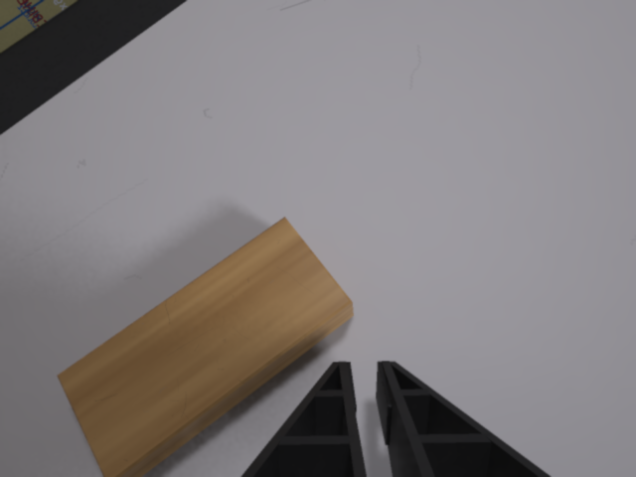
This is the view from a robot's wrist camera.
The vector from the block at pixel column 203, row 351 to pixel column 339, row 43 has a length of 11.5 cm.
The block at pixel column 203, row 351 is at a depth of 10.8 cm.
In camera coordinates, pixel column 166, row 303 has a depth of 11.4 cm.
